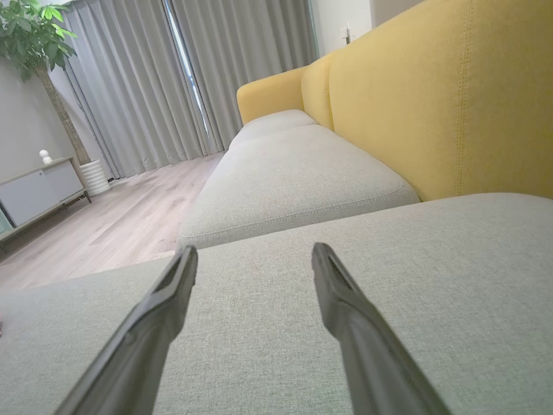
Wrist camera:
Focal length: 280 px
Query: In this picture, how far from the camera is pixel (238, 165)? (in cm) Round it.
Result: 103 cm
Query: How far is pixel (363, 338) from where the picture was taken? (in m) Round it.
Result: 0.07 m
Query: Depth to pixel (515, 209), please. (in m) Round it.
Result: 0.39 m
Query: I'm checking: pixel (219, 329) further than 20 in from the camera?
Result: No
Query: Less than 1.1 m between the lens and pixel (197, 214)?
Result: Yes
